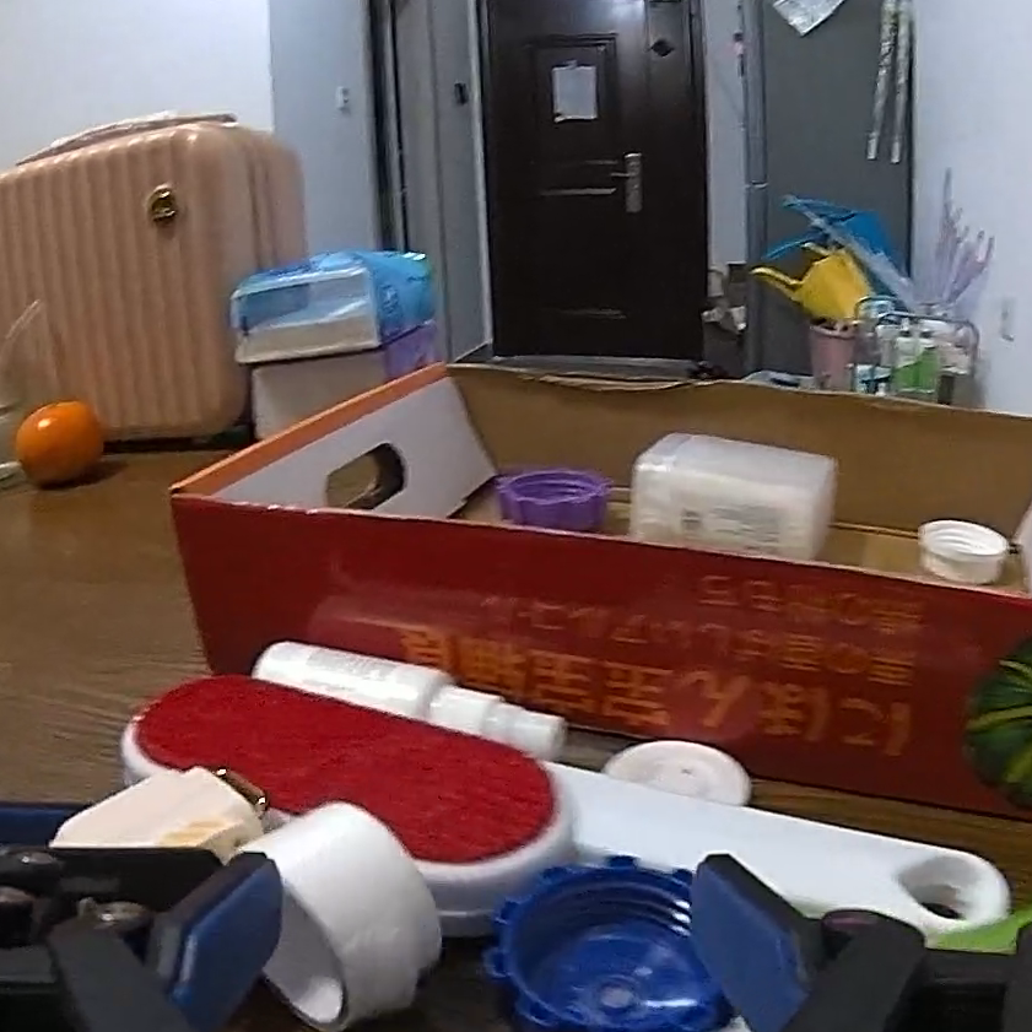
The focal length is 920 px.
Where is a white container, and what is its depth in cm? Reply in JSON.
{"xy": [733, 495], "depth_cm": 38.6}
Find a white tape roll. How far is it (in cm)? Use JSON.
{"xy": [352, 930], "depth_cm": 16.6}
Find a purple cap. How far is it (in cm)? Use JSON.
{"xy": [551, 495], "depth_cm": 44.4}
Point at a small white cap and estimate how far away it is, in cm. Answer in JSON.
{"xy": [962, 550], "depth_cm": 36.8}
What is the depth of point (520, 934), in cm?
18.5
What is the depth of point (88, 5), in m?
2.328
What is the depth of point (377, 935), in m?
0.169
